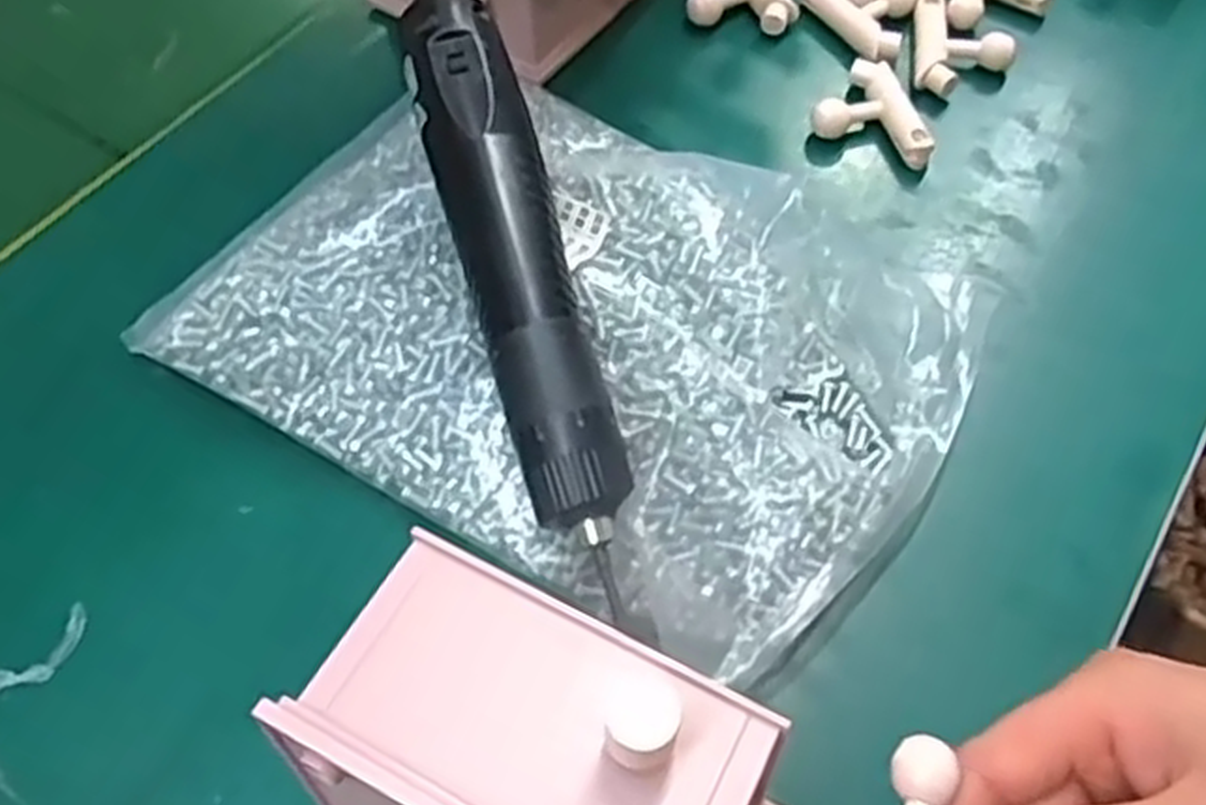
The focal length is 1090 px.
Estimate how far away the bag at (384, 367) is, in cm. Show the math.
Endpoints: (304, 179), (910, 529)
Real size ~ 26.2 cm
Size in the image = sqrt((910 - 304)**2 + (529 - 179)**2) = 700 px
Depth = focal length * real size / size in the image = 1090 * 26.2 / 700 = 40.8 cm
